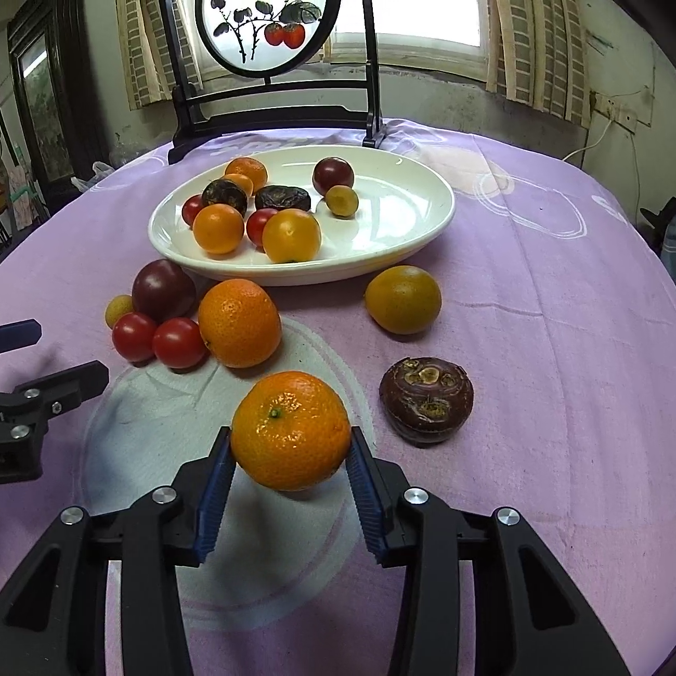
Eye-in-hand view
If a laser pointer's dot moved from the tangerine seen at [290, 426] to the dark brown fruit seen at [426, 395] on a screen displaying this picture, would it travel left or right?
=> Right
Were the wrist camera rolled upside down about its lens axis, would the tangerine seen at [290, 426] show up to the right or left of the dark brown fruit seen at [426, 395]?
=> Right
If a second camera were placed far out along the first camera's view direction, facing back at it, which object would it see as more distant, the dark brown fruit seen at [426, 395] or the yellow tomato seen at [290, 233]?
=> The dark brown fruit
